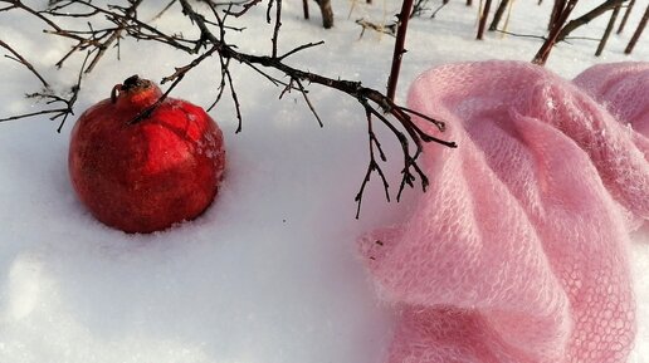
The photo places the red pomegranate at 145,158 at a depth of 0.565 m.
The distance between the camera and the point at 440,268 comes out to 0.537 m.
Depth comparison of the point at 288,103 and the point at 527,279: the farther is the point at 288,103.
In camera coordinates, the point at 211,246 has a depth of 0.599 m.
Going straight from the red pomegranate at 145,158 to the point at 440,268 covers 0.180 m.
The point at 288,103 and the point at 527,279 are 0.216 m apart.
